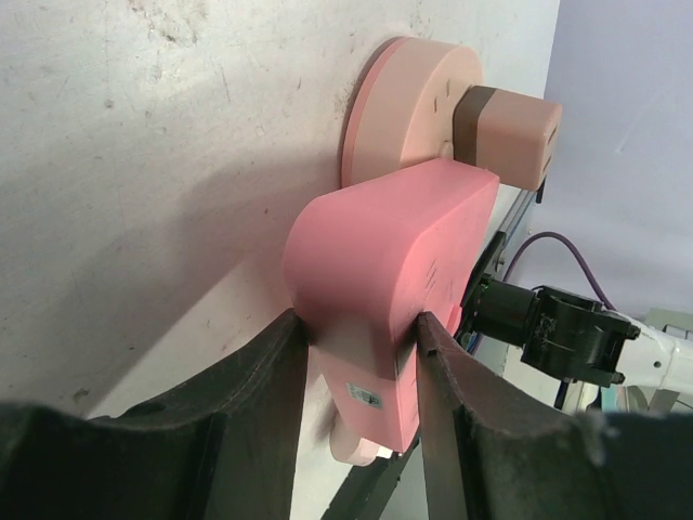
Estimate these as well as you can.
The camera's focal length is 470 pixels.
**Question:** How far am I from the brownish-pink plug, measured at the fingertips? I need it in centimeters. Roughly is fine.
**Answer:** 12

